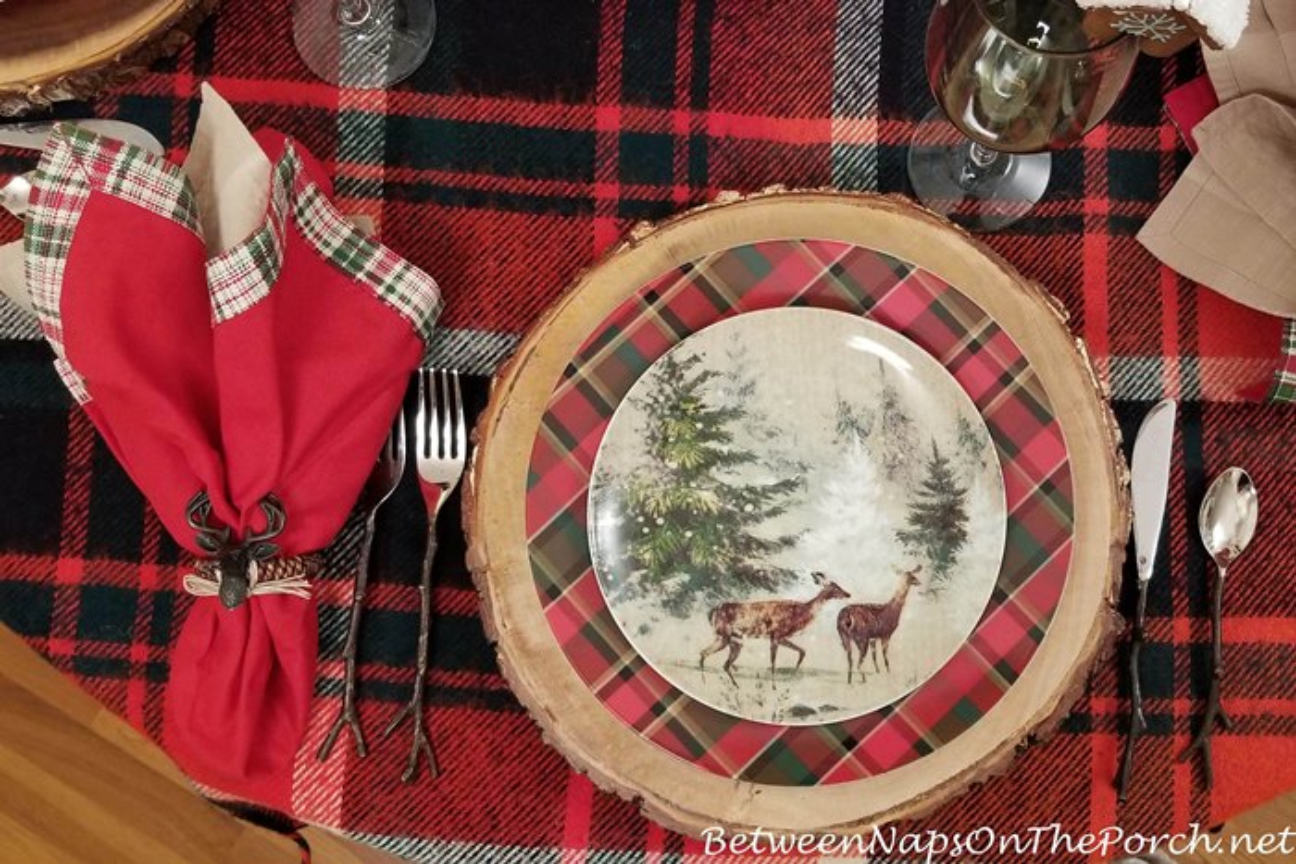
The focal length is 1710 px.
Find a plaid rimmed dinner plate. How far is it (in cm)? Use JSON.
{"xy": [897, 313], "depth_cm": 86.1}
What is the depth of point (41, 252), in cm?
82.4
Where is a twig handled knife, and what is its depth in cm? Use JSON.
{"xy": [1146, 548], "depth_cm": 89.0}
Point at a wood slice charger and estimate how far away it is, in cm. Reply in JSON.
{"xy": [671, 768], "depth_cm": 84.0}
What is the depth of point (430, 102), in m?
0.936
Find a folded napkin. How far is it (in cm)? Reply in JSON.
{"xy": [230, 394], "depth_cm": 83.1}
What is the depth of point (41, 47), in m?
0.868
